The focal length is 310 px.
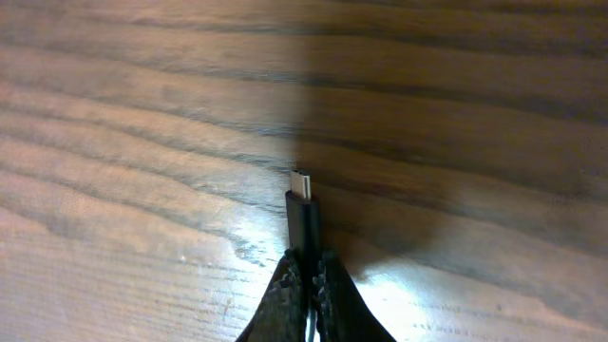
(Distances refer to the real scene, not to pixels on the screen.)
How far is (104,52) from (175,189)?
46 millimetres

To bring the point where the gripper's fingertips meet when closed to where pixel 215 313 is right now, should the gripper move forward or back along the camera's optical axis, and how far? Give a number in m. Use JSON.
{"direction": "forward", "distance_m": 0.018}

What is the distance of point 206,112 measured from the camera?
0.296 feet

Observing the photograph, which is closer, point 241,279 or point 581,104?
point 581,104

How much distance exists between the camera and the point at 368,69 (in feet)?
0.253

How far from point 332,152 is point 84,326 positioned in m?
0.135

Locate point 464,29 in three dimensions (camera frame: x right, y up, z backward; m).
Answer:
(0.037, 0.032, -0.070)

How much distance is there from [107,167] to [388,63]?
0.314 ft

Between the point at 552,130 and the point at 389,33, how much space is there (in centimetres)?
4.5

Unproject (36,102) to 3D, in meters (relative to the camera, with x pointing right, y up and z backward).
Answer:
(-0.090, 0.023, -0.103)

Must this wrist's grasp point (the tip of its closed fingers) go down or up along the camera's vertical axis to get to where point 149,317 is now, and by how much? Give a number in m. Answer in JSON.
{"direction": "down", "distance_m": 0.024}

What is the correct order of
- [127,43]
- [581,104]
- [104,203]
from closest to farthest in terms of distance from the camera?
1. [581,104]
2. [127,43]
3. [104,203]

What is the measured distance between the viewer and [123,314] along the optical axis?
0.125 m

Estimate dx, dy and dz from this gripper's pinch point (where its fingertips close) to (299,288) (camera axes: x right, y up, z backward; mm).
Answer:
(0, 5, 18)

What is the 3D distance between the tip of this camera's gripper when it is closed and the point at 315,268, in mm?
10

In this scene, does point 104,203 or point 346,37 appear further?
point 104,203

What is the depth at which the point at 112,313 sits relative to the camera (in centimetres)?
12.6

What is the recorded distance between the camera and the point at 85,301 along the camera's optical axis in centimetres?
12.8

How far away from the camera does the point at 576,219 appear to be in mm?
76

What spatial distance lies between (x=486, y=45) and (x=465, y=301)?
7.0 centimetres

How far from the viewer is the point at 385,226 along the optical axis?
3.47 inches

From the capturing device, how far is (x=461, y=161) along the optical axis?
7.9 cm

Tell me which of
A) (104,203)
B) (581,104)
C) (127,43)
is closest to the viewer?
(581,104)

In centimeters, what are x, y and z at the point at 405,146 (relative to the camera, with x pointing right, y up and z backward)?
(2.7, 0.6, -8.1)

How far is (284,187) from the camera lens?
92mm

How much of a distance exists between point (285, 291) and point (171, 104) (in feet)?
0.206

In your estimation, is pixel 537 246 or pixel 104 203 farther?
pixel 104 203
